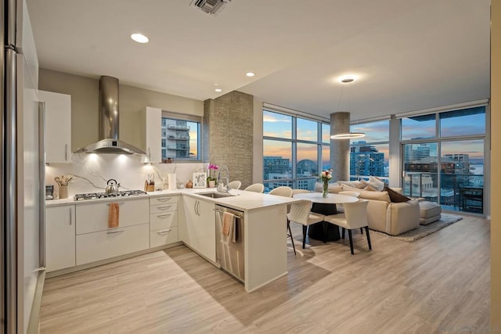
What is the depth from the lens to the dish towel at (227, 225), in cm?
256.0
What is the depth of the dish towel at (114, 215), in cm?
308.2
